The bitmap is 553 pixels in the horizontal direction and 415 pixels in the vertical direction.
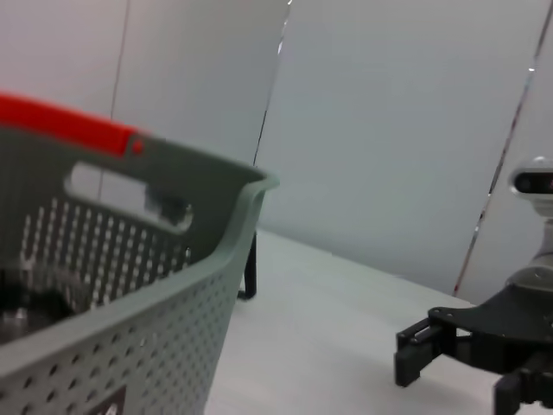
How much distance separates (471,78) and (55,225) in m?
0.650

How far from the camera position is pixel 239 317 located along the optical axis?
1.845 ft

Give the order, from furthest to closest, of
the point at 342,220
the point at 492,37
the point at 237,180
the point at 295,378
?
the point at 342,220 > the point at 492,37 > the point at 295,378 > the point at 237,180

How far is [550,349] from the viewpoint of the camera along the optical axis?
0.313 m

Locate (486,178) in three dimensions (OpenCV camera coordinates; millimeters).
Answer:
(333, -50, 823)

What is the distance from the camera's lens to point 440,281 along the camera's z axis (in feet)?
2.853

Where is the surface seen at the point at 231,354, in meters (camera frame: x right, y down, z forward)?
(-0.037, 0.133, 0.485)

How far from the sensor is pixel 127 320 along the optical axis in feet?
0.669

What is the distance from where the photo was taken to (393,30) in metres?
0.825

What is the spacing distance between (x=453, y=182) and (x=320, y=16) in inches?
13.35

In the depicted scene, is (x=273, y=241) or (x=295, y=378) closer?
(x=295, y=378)

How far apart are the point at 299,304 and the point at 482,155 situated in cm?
40.0

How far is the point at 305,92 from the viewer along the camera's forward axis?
87.9 cm

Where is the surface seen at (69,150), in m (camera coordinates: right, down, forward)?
(-0.152, -0.046, 0.401)

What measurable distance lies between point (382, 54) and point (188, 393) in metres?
0.679

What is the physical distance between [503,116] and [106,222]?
639mm

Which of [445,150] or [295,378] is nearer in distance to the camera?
[295,378]

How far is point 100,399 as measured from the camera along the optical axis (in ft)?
0.668

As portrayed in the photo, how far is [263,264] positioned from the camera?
73.8 centimetres

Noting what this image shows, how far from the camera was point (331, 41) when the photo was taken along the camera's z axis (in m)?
0.853

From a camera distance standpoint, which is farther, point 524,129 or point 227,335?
point 524,129

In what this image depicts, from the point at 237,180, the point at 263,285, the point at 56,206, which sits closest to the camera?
the point at 237,180

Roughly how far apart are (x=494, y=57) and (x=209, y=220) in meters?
0.616
